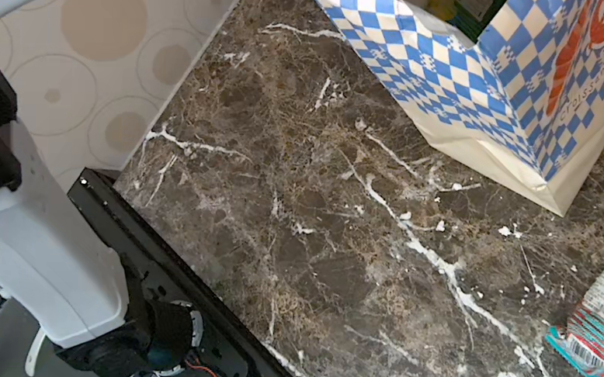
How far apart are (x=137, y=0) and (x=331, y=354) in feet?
1.67

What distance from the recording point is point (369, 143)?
563 millimetres

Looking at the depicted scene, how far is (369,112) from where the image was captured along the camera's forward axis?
0.58m

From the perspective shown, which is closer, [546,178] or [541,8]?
[541,8]

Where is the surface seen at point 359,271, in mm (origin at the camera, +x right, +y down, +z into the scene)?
(62, 76, 528)

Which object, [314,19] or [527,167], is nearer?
[527,167]

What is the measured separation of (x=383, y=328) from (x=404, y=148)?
0.551 feet

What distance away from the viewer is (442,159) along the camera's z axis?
50.9 cm

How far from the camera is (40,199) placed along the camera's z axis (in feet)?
1.25

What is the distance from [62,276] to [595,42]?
404 mm

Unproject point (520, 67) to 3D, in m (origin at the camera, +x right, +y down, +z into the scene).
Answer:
(0.110, -0.057, 0.242)

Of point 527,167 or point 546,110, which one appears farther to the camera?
point 527,167

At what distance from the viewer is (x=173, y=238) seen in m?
0.69

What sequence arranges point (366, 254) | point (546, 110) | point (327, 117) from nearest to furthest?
point (546, 110), point (366, 254), point (327, 117)

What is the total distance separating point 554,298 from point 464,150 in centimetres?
13.9

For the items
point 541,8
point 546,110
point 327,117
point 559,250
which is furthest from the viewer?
point 327,117

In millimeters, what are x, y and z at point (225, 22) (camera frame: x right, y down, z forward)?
(-101, -221, 762)

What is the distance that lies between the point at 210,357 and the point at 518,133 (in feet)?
1.36

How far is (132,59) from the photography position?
78.3cm

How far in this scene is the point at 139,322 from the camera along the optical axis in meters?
0.52

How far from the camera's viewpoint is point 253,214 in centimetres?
62.6

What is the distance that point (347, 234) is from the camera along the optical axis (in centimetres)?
54.8

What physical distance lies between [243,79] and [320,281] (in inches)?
11.28
